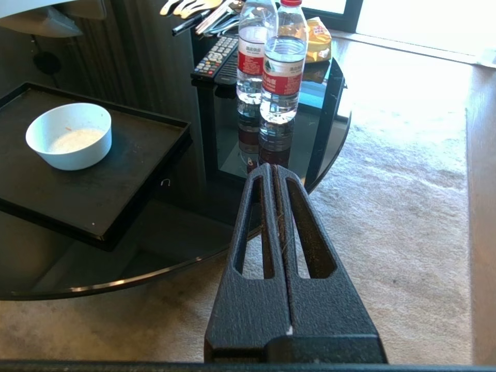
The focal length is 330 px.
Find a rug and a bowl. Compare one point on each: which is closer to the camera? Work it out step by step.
Rug: pixel (390, 194), depth ≈ 105.5 cm
Bowl: pixel (69, 133), depth ≈ 54.4 cm
Comparison: 54.4 < 105.5
Closer to the camera: bowl
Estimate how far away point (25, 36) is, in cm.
79.1
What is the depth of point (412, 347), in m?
0.75
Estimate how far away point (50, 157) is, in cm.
46.1
